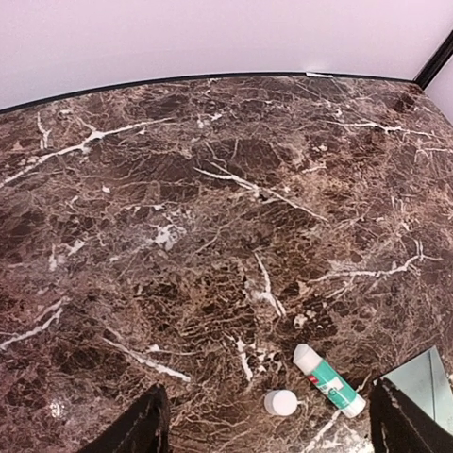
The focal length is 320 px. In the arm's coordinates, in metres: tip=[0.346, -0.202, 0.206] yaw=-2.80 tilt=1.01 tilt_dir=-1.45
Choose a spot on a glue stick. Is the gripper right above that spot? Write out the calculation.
Glue stick: pixel (314, 367)
Spot straight below the gripper: (197, 403)
Error right in the picture ≈ 0.101 m
Error up in the picture ≈ 0.034 m
Picture right, in the arm's axes = (cos(yaw), sin(yaw)) = (cos(-2.80), sin(-2.80)) = (-0.942, -0.335)
Picture up, in the arm's axes = (-sin(yaw), cos(yaw)) = (0.335, -0.942)
Move = error right × picture right + error up × picture up = 0.101 × (-0.942, -0.335) + 0.034 × (0.335, -0.942) = (-0.084, -0.066) m
Target = tip + move = (0.346, -0.202) + (-0.084, -0.066) = (0.262, -0.268) m
Distance to move = √((-0.084)² + (-0.066)²) = 0.107 m
Lined up (within 0.02 m)? 0.107 ≥ 0.02, so no
